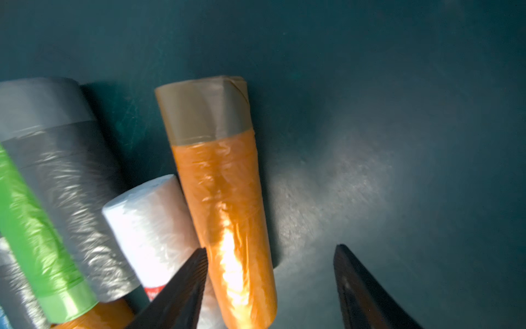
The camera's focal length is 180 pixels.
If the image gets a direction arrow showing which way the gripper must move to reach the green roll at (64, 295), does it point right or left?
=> Left
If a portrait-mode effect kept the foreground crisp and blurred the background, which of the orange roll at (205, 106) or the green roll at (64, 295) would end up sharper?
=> The orange roll
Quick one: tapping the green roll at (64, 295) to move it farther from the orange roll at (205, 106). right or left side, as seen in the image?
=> Right
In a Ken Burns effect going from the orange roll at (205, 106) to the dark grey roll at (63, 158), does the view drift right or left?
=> Left
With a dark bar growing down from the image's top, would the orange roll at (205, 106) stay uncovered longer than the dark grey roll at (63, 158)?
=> No
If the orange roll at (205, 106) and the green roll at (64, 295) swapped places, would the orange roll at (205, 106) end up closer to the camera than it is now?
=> No
